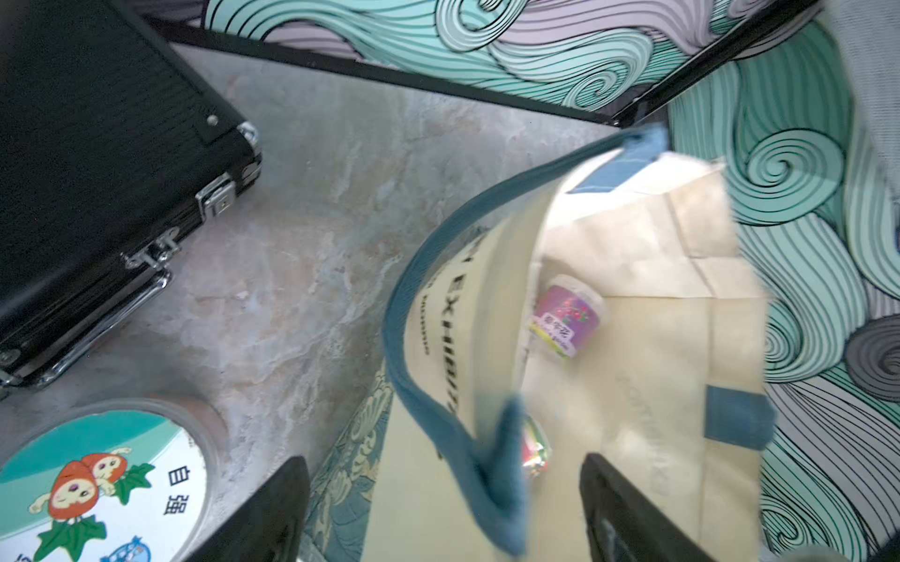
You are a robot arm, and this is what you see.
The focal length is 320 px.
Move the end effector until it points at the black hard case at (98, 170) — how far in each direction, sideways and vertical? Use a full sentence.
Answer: To line the gripper up with the black hard case at (98, 170), it should move 19.6cm left and 6.3cm up.
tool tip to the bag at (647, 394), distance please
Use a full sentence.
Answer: The distance from the fingertips to the bag at (647, 394) is 25.7cm.
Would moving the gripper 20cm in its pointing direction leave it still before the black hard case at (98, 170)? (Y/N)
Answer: N
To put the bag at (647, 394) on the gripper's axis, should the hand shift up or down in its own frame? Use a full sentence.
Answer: In the gripper's own frame, pointing straight at the bag at (647, 394) requires the gripper to move down.
